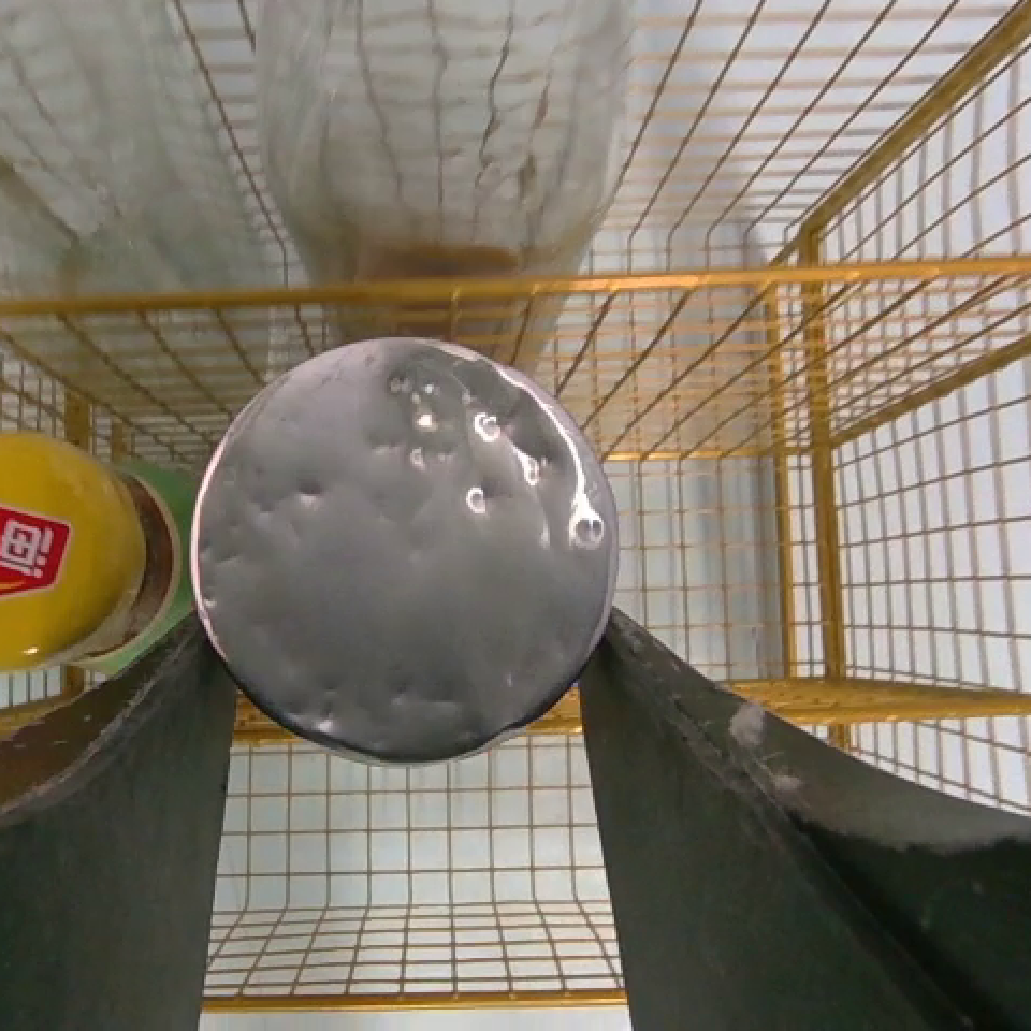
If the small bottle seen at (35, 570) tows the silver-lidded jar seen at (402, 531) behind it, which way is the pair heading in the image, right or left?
Left.
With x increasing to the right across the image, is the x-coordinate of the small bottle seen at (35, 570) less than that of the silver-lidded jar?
Yes.
